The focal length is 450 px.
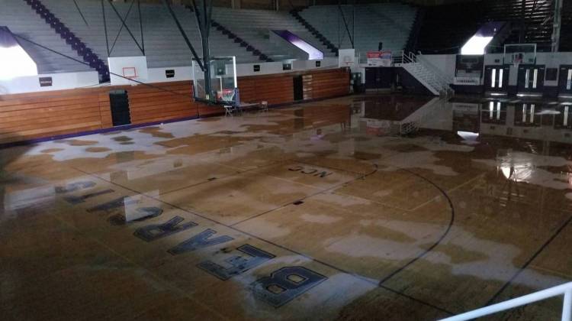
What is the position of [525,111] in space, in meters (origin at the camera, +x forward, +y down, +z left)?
(16.08, -1.74, -8.58)

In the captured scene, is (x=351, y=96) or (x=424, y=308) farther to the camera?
(x=351, y=96)

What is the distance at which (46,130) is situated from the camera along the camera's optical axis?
13.5 meters

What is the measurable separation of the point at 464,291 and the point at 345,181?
4.03 m

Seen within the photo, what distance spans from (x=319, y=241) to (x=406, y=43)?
873 inches

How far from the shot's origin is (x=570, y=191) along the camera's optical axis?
7.42m

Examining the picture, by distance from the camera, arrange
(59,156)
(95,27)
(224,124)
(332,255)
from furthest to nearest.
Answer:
(95,27)
(224,124)
(59,156)
(332,255)

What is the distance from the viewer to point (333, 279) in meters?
4.86

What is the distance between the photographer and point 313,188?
804 cm

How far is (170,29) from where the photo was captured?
21.7 m

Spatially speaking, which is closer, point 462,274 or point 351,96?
point 462,274

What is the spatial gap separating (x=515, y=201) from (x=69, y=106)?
12.6 meters

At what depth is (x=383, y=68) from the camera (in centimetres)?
2406

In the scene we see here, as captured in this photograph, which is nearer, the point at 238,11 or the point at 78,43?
the point at 78,43

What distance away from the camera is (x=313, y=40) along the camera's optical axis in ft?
87.1

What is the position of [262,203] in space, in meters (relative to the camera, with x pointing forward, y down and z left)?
(7.33, 0.70, 0.38)

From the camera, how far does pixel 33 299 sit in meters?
4.61

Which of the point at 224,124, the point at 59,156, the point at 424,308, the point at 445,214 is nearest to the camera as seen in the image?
the point at 424,308

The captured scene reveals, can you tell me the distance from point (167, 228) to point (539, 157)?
796cm

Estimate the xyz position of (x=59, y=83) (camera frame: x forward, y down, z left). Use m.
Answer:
(13.86, -2.37, 6.99)

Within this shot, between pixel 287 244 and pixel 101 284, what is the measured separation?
2224 millimetres

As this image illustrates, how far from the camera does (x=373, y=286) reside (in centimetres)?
467

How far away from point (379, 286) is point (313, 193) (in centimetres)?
318
